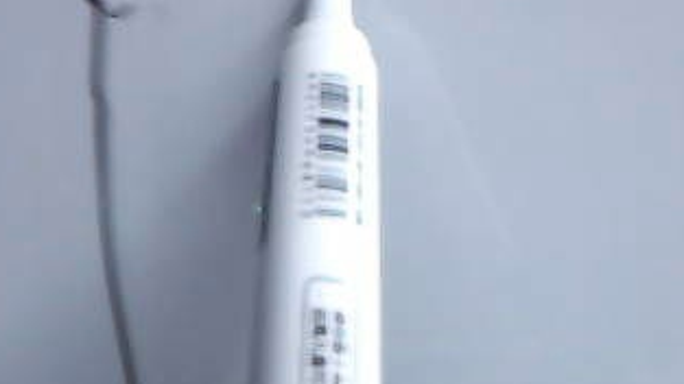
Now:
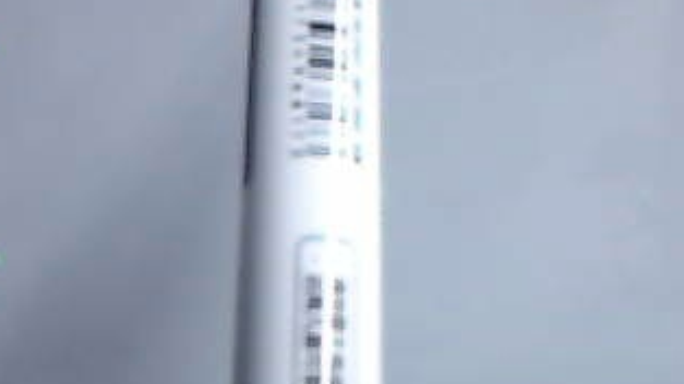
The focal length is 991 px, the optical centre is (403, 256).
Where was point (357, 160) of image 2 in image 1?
moved
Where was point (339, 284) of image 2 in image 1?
moved
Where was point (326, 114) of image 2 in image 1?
moved
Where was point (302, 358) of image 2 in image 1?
moved
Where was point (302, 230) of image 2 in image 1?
moved
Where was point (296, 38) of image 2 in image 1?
moved
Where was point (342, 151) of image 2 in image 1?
moved
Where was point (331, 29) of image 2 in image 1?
moved
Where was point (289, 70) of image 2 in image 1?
moved
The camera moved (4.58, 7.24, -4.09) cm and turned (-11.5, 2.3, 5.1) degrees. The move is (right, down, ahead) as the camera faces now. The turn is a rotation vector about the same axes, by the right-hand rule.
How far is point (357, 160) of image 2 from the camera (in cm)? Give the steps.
In image 1: it moved, so can't triangulate
Estimated depth ~ 10.0 cm
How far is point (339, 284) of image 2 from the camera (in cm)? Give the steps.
In image 1: it moved, so can't triangulate
Estimated depth ~ 9.4 cm
